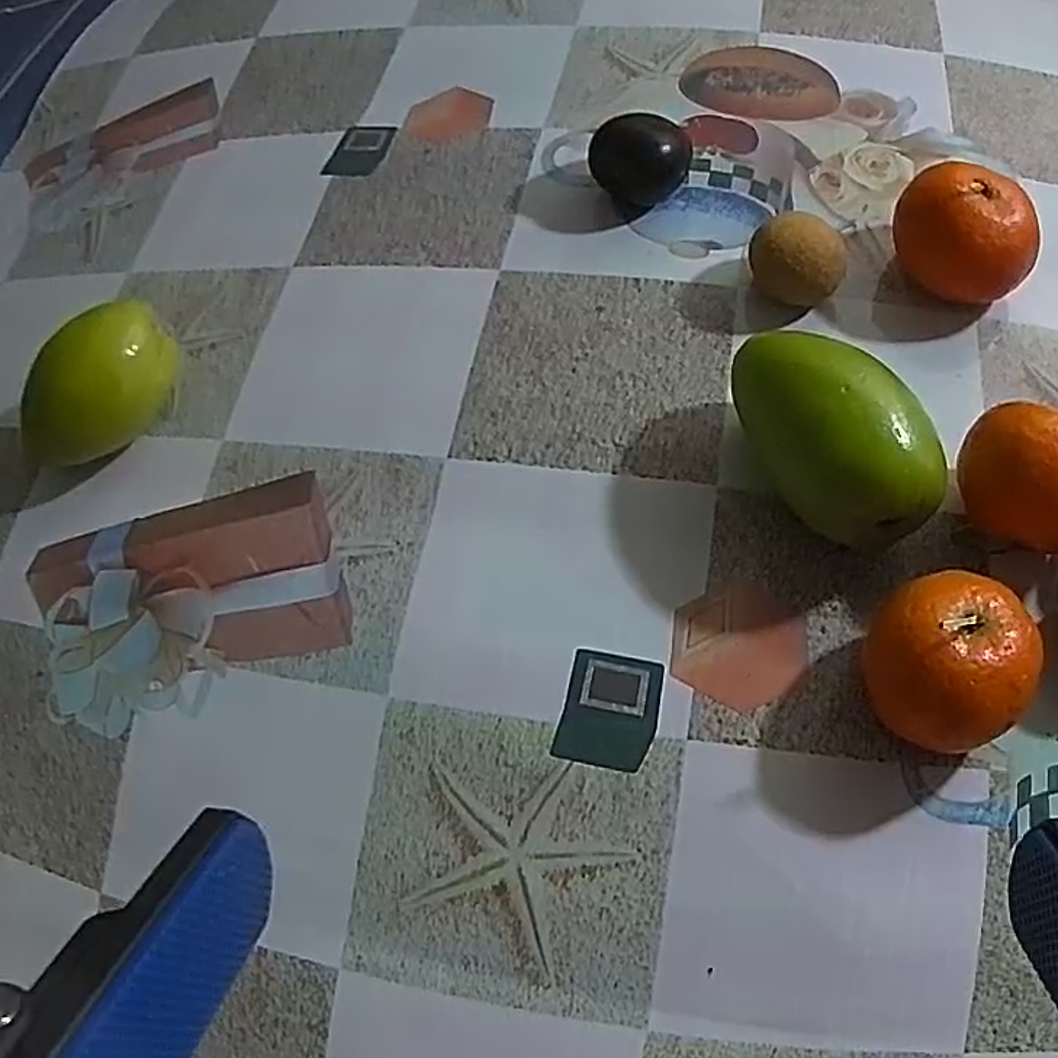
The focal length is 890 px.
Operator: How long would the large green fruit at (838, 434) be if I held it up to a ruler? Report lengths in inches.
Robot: 2.1 inches
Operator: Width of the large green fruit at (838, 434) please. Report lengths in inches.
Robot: 1.4 inches
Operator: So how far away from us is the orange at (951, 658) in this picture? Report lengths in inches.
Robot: 6.3 inches
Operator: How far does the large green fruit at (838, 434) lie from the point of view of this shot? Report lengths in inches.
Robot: 7.0 inches
